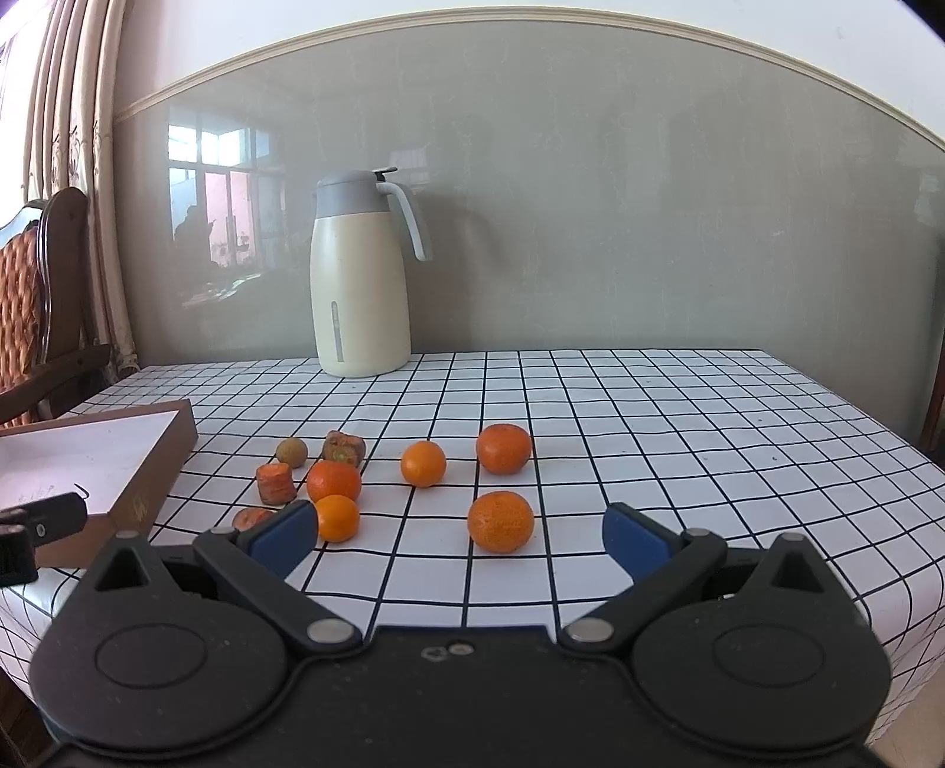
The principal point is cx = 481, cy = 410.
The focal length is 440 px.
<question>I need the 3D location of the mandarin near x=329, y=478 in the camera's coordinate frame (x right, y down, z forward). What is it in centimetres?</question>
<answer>(-9.3, 5.3, 29.3)</answer>
